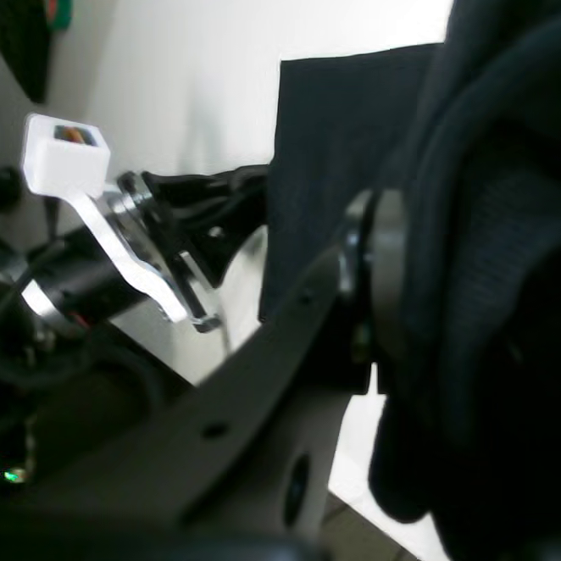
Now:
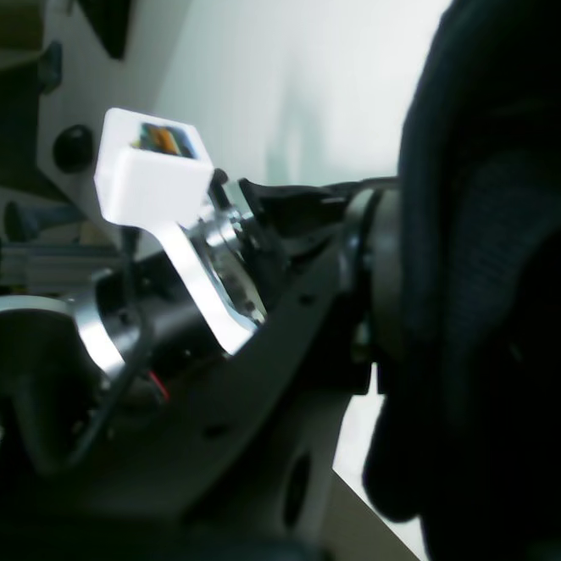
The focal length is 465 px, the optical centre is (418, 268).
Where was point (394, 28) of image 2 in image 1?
[258, 56]
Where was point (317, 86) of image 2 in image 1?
[209, 106]
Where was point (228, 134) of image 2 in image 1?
[142, 147]
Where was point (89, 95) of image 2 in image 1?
[17, 137]
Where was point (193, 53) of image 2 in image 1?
[109, 90]
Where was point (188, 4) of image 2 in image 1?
[100, 48]
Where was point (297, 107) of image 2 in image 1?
[196, 124]
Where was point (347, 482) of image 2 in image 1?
hidden
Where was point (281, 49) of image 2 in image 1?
[179, 79]
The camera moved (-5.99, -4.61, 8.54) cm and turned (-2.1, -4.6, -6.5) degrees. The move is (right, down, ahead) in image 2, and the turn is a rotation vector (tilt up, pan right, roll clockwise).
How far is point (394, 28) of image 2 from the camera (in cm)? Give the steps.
Match in image 1: (258, 56)
Lens distortion: small
With the camera's turn undone = (258, 56) rotated by (2.1, 4.6, 6.5) degrees = (322, 25)
Shift in x = 322 - 394 = -72 px
Pixels from centre = 322 - 418 = -96 px
Depth = (focal length × move right - pixels from centre × move ahead) / shift = (465 × (-5.99) - (-96) × 8.54) / (-72) = (-2785.35 - (-819.84)) / (-72) = -1965.51 / (-72) = 27.3 cm
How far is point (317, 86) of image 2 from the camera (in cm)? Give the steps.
Match in image 1: (209, 106)
Lens distortion: small
With the camera's turn undone = (209, 106) rotated by (2.1, 4.6, 6.5) degrees = (270, 72)
Shift in x = 270 - 317 = -47 px
Pixels from centre = 270 - 418 = -148 px
Depth = (focal length × move right - pixels from centre × move ahead) / shift = (465 × (-5.99) - (-148) × 8.54) / (-47) = (-2785.35 - (-1263.92)) / (-47) = -1521.43 / (-47) = 32.4 cm
